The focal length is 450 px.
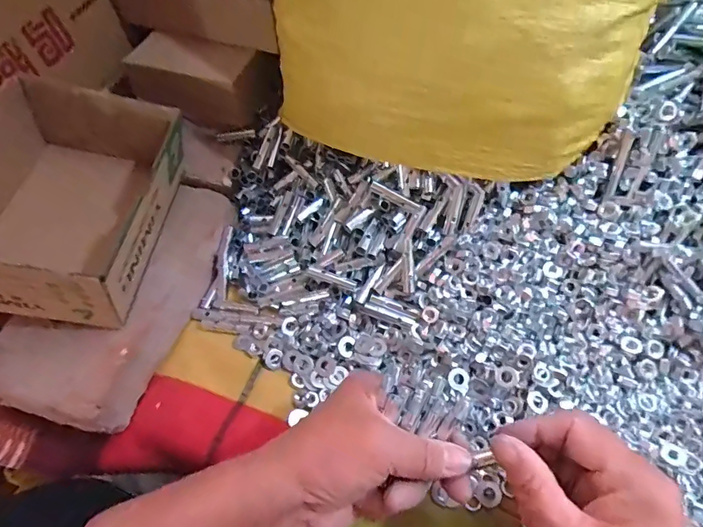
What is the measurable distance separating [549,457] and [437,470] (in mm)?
65

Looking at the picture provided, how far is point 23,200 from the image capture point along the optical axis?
0.396 metres

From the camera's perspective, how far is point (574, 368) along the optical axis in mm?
326

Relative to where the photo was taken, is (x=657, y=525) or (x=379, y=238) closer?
(x=657, y=525)

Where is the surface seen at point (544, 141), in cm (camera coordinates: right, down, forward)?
(13.7, -8.7, 31.9)

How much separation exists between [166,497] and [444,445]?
155mm

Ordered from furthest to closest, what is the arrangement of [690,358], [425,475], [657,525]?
[690,358] > [425,475] > [657,525]

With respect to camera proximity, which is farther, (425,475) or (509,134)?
(509,134)

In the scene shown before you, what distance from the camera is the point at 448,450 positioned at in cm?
25.9

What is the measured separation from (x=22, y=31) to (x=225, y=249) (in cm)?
24.9

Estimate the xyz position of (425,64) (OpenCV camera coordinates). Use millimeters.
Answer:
(51, -137, 309)

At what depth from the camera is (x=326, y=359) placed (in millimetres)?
374

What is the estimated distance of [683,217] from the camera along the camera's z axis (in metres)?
0.323

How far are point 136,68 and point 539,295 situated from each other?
0.430 metres

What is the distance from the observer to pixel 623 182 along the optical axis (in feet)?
1.114

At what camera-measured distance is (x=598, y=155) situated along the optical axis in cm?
34.3

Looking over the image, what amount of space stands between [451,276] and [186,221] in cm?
24.6

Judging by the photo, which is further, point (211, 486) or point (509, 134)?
point (509, 134)

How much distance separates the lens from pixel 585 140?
338mm

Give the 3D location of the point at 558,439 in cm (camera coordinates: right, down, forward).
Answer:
(11.3, 9.7, 24.6)

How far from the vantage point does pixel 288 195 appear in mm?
424

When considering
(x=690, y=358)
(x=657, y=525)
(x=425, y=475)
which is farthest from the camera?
(x=690, y=358)

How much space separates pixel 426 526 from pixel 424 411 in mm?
102
